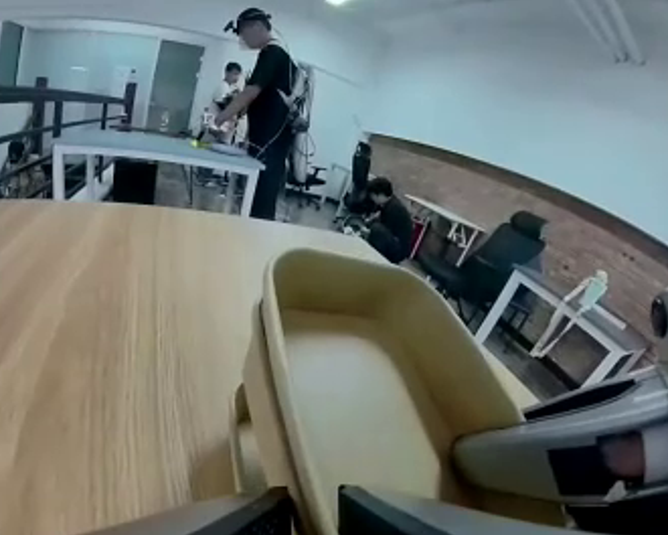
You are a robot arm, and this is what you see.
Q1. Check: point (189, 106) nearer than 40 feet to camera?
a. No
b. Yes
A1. b

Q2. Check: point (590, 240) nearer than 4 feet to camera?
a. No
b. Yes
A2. a

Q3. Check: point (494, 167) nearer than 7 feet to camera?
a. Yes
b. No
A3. b

